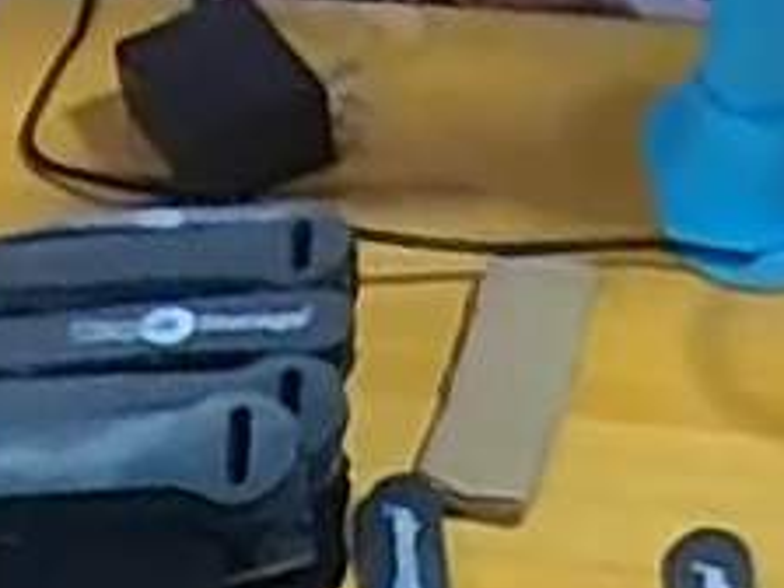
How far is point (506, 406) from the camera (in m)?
0.533
